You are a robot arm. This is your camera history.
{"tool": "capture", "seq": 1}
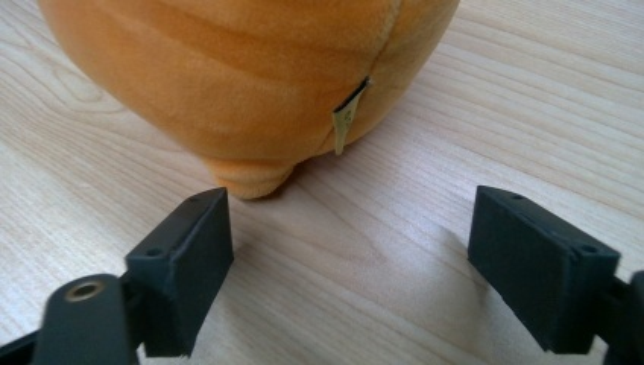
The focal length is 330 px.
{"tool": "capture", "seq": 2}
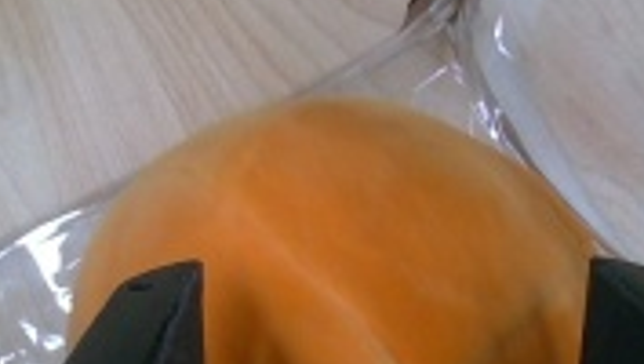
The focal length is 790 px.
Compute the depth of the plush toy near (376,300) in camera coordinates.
9.7 centimetres

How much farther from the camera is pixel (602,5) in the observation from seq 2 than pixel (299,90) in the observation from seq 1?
18.0 centimetres

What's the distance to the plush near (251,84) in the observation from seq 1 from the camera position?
6.8 centimetres

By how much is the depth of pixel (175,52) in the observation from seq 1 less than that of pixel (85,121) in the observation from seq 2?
18.3 centimetres

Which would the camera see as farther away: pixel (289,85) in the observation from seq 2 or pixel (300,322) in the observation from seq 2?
Pixel (289,85) in the observation from seq 2

